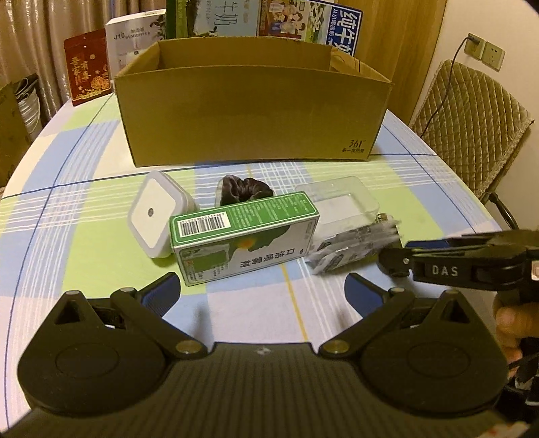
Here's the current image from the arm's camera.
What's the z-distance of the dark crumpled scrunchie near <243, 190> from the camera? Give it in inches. 9.7
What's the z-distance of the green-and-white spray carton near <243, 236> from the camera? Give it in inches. 7.1
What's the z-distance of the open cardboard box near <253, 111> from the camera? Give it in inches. 10.6
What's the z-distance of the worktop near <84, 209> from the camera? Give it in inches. 9.7
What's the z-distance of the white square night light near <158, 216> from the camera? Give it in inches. 7.8
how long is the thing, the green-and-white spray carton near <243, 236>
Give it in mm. 113
